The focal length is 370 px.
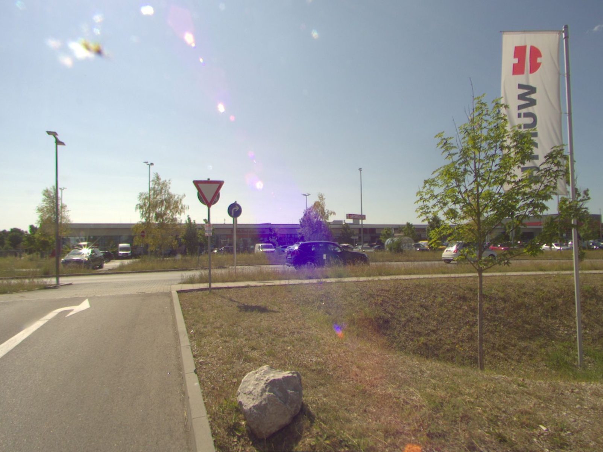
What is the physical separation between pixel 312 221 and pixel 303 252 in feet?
62.6

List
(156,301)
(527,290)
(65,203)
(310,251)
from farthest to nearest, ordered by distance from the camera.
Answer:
1. (65,203)
2. (310,251)
3. (527,290)
4. (156,301)

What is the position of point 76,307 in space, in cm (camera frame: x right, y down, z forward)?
(-487, 168, 785)

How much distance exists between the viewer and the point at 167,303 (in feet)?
27.1

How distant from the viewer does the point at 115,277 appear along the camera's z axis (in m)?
17.5

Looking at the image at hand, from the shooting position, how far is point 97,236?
235ft

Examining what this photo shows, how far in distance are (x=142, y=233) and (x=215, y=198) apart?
24.7m

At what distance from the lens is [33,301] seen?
8.59m

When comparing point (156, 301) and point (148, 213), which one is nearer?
point (156, 301)

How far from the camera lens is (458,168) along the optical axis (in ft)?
24.4

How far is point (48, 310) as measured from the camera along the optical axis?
24.3 feet

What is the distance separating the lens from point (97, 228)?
7141cm

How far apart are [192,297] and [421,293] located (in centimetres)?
637

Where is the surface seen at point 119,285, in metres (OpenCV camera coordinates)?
(-6.71, 2.11, 13.42)

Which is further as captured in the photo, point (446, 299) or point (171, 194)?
point (171, 194)

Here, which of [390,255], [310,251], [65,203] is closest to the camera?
[310,251]

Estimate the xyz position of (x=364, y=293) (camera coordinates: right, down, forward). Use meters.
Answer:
(1.74, 1.80, 10.28)

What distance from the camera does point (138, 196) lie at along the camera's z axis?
34934mm

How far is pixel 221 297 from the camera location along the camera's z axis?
905 centimetres

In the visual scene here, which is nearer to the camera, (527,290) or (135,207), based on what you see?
(527,290)

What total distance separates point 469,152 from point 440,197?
3.65 feet

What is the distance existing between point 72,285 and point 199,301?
830 cm

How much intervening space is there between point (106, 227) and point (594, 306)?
72851 mm
